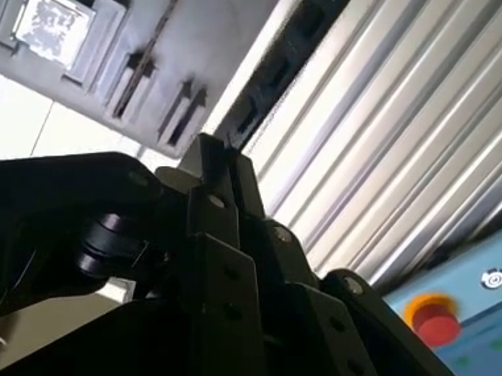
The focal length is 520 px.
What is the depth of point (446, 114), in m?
0.330
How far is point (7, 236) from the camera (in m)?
0.080
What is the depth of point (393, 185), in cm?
35.5
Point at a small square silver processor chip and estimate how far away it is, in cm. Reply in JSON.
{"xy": [52, 25], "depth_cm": 28.6}
